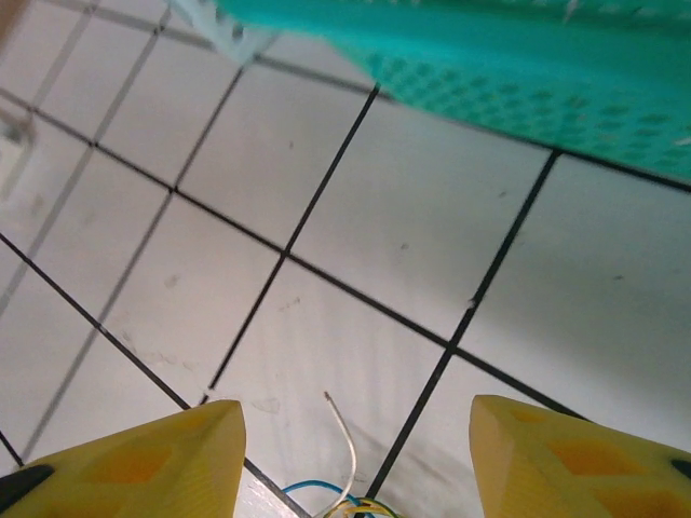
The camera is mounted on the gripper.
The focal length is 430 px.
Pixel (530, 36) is 0.106 m above the floor.
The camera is 0.193 m above the floor.
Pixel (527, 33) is 0.106 m above the floor.
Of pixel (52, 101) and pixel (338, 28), pixel (338, 28) is higher.
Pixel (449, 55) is 0.104 m above the floor.
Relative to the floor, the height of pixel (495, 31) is 0.106 m.
